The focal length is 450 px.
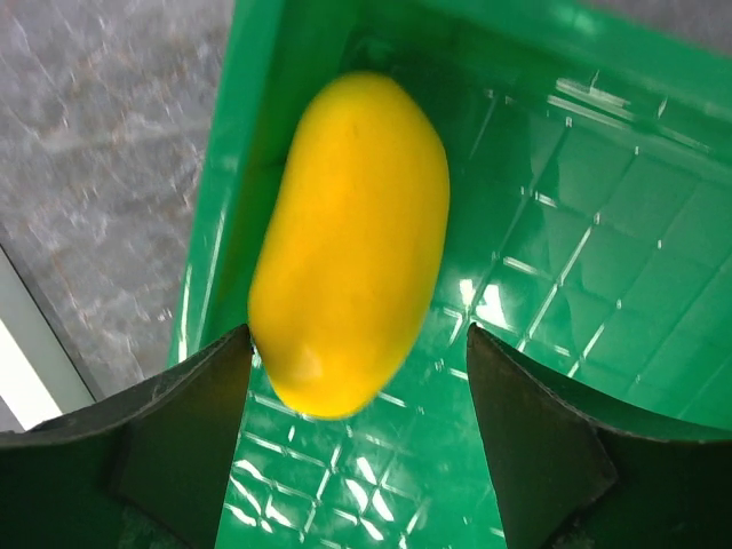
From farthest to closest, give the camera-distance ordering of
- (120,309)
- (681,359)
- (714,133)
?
1. (120,309)
2. (681,359)
3. (714,133)

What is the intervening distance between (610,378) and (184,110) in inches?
8.21

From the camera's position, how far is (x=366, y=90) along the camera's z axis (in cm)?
12.7

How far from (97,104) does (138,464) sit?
0.528ft

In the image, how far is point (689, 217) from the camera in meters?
0.163

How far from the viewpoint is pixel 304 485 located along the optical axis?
239 mm

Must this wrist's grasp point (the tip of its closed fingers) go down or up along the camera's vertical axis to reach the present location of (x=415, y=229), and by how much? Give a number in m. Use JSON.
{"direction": "up", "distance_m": 0.034}

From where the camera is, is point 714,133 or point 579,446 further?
point 714,133

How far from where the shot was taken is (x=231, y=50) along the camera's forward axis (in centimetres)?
10.5

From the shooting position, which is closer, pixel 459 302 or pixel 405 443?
pixel 459 302

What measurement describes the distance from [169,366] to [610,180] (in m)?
0.167

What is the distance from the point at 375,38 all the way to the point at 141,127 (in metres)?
0.101

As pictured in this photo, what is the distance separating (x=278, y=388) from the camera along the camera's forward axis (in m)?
0.138

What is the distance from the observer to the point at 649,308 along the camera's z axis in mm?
178

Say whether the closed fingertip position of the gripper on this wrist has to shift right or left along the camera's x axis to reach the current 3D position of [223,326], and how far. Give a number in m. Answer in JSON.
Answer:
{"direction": "left", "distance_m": 0.046}

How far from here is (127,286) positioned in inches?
8.29

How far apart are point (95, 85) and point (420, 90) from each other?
0.422 ft

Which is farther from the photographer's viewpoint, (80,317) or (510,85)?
(80,317)

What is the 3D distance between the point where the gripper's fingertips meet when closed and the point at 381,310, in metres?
0.025

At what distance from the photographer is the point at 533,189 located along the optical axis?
0.544ft

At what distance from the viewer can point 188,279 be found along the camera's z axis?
133 mm

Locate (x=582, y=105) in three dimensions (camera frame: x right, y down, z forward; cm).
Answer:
(7.6, -5.9, 15.3)

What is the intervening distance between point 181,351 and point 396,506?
156 millimetres

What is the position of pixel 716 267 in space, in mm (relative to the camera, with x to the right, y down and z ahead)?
(134, -3, 168)

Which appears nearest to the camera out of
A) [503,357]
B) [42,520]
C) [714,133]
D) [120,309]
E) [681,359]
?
[42,520]

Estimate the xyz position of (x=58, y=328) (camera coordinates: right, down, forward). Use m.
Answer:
(-0.156, 0.027, 0.226)

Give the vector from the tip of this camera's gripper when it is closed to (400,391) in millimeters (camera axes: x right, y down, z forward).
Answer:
(19, 33, 59)
